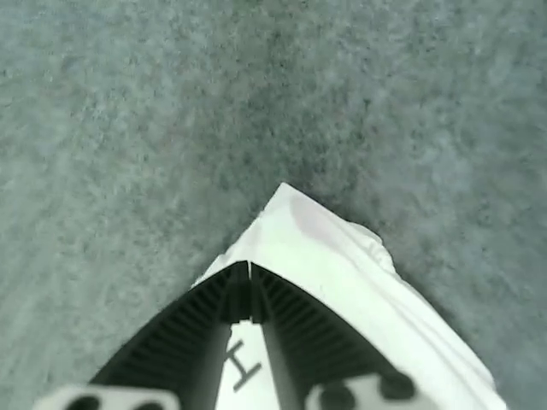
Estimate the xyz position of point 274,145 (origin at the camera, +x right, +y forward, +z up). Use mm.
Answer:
(1, 205, 32)

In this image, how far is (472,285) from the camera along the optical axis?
186 millimetres

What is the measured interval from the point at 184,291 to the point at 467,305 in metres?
0.144

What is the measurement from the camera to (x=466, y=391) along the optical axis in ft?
0.519

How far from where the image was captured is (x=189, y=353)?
91 millimetres

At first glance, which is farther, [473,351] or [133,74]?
[133,74]

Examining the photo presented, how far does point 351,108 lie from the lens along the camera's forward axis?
0.197 metres

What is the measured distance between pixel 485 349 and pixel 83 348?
0.698ft

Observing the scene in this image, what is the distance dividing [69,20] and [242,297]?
0.209 meters

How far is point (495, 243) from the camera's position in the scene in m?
0.185

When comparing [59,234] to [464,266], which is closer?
[464,266]

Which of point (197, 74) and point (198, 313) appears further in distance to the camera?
point (197, 74)

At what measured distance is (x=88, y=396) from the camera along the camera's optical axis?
72 mm

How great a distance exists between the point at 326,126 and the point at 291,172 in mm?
29

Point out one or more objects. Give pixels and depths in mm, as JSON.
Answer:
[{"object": "white shirt", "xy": [343, 264], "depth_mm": 168}]

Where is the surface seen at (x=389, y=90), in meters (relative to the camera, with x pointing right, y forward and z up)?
(0.059, 0.194, 0.058)

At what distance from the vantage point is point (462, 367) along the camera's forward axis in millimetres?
161

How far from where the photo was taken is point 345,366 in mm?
84
